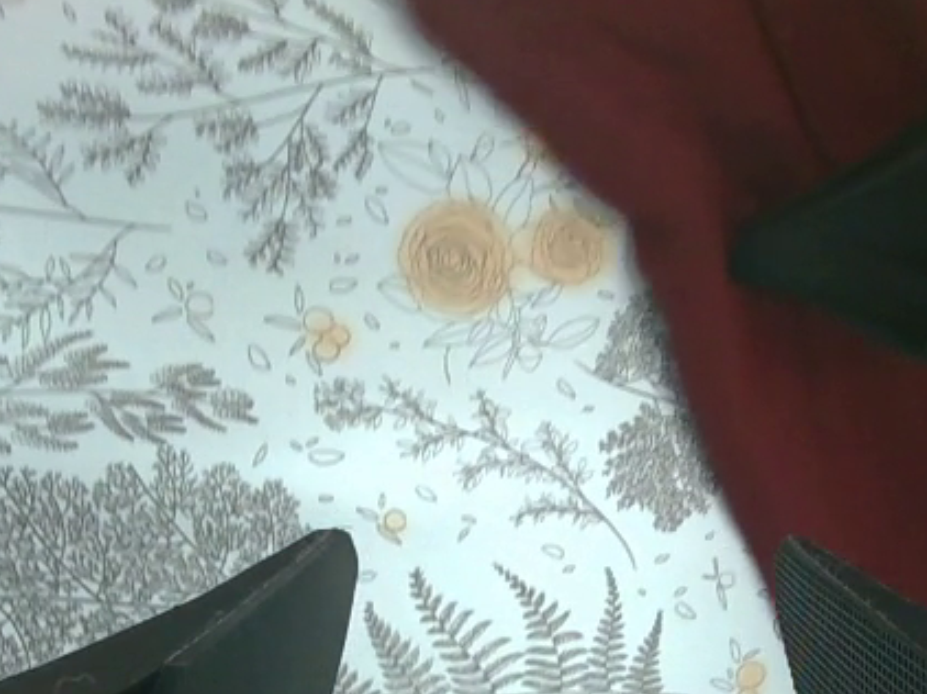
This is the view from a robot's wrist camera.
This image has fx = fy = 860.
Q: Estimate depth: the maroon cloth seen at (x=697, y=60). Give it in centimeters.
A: 31 cm
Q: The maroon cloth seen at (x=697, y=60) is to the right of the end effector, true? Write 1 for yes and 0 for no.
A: 1
